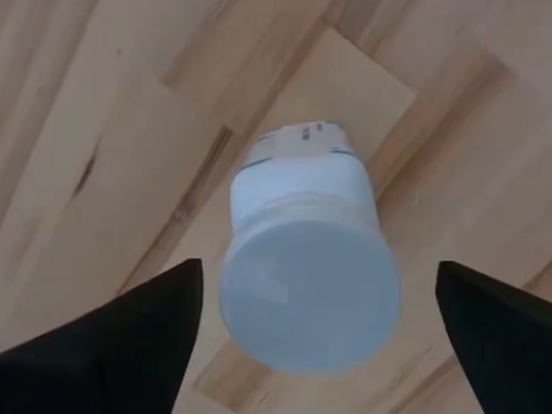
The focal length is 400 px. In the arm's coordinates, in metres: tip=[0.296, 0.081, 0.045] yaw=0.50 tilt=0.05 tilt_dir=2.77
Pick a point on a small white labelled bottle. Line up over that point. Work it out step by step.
Small white labelled bottle: at (311, 265)
Spot straight below the gripper: (328, 282)
Error right in the picture ≈ -0.005 m
Error up in the picture ≈ 0.015 m
Picture right, in the arm's axes = (cos(yaw), sin(yaw)) = (cos(0.50), sin(0.50)) = (0.878, 0.479)
Picture up, in the arm's axes = (-sin(yaw), cos(yaw)) = (-0.479, 0.878)
Move = error right × picture right + error up × picture up = -0.005 × (0.878, 0.479) + 0.015 × (-0.479, 0.878) = (-0.012, 0.011) m
New position = tip + move = (0.296, 0.081) + (-0.012, 0.011) = (0.284, 0.092) m
Distance to move = √((-0.012)² + 0.011²) = 0.016 m
Lined up before moving (within 0.02 m)? 0.016 < 0.02, so yes
